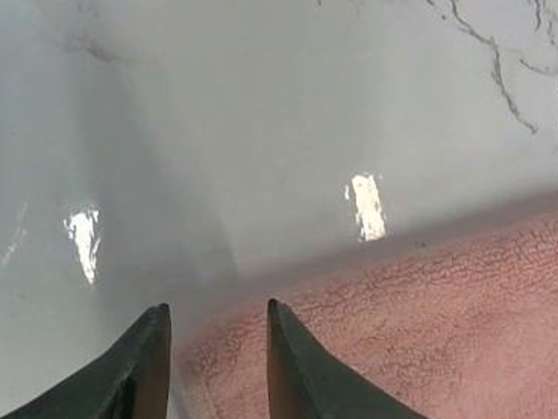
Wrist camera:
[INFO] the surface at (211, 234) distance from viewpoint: 17 cm
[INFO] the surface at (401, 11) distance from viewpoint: 17 cm
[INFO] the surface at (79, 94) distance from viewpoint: 15 cm
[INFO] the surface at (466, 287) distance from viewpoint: 17 cm
